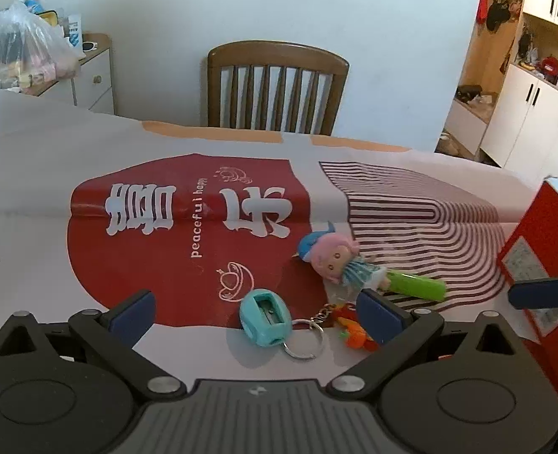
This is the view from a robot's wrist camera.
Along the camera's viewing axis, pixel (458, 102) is 243.9 centimetres out.
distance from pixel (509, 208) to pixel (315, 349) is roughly 35.7 centimetres
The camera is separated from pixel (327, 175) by 35.2 centimetres.
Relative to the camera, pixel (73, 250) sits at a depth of 21.8 centimetres.
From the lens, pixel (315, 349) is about 19.7 centimetres away.
